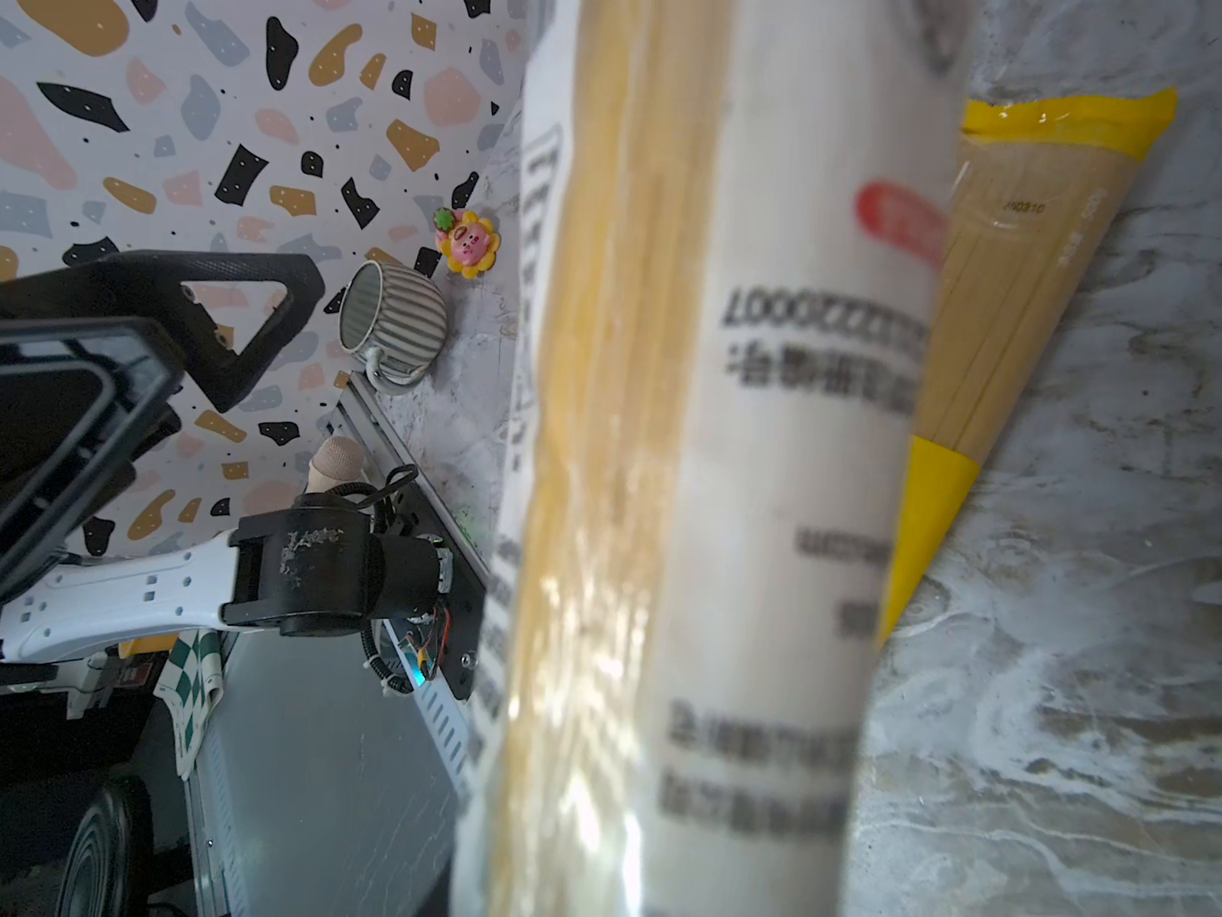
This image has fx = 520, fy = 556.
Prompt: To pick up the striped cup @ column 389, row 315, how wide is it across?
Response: 10.8 centimetres

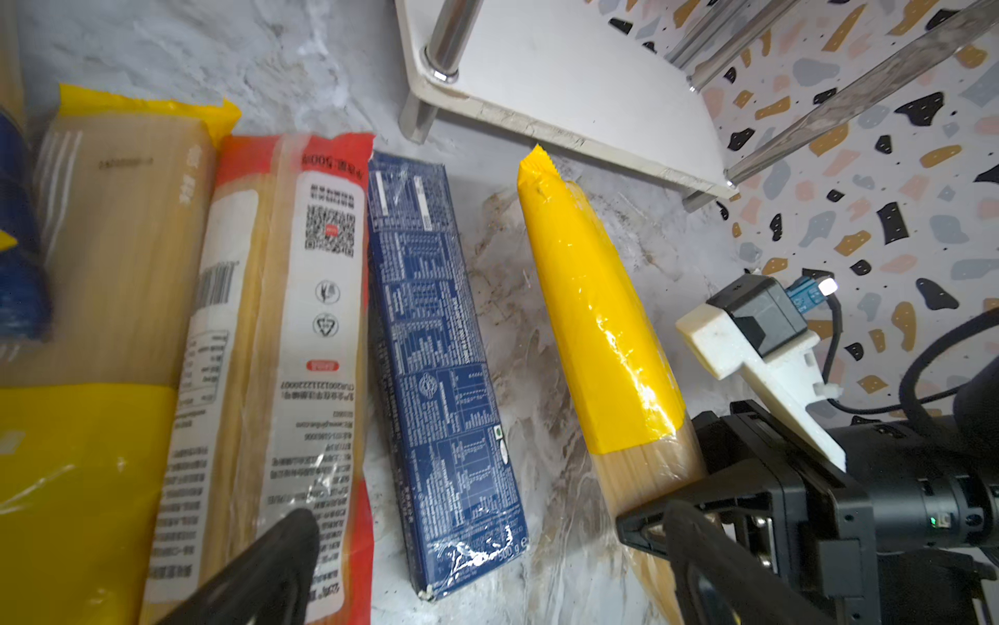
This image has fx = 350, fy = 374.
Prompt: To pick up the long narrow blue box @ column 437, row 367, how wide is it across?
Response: 7.0 centimetres

